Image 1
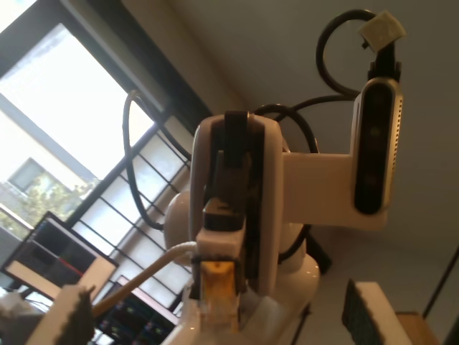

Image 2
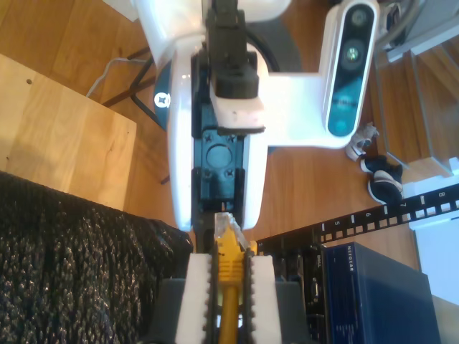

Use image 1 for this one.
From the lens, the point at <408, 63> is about 1.90 m away.
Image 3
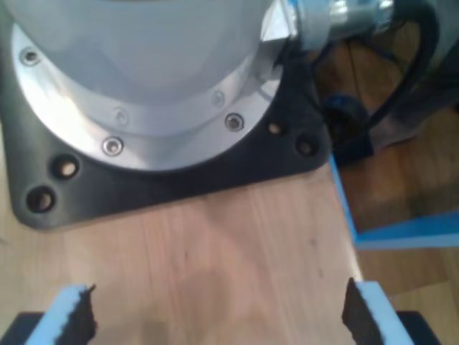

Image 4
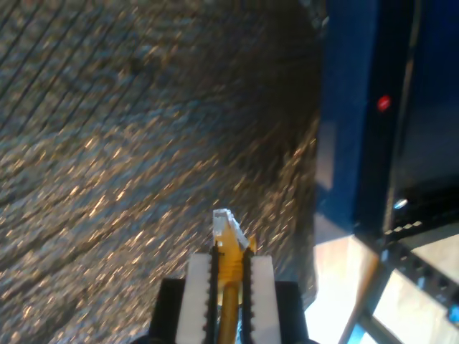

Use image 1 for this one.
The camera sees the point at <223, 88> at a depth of 2.83 m.
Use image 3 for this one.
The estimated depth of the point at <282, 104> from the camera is 0.20 m.
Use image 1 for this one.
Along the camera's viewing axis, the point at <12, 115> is 2.55 m out.
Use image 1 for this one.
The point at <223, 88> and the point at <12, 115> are 1.26 m apart.
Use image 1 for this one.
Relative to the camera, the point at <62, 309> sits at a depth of 0.11 m.
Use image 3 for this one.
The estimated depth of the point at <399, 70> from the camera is 1.15 m.
